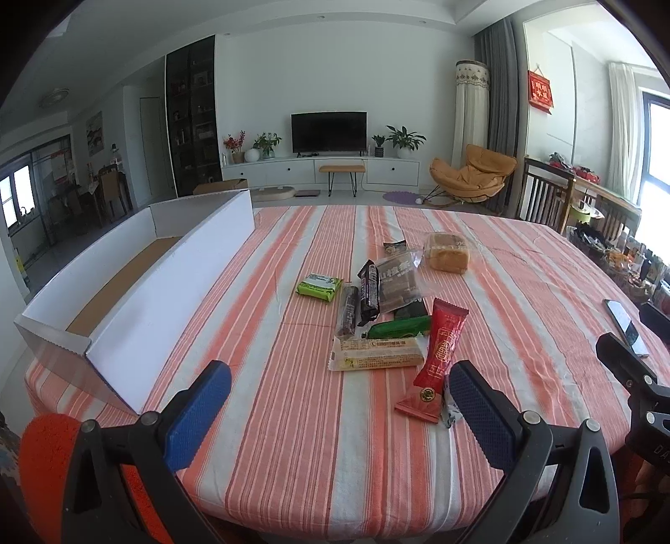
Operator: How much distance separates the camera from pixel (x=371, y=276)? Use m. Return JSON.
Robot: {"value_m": 0.356}
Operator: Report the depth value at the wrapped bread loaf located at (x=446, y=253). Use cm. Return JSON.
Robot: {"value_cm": 39.6}
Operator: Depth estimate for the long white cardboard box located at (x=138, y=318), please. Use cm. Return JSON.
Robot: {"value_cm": 21.5}
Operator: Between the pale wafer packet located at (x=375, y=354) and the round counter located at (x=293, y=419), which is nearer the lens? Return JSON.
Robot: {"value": "round counter"}
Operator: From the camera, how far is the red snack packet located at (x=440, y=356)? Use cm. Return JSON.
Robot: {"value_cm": 23.2}
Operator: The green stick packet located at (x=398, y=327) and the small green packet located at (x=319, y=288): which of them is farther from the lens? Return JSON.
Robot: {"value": "small green packet"}
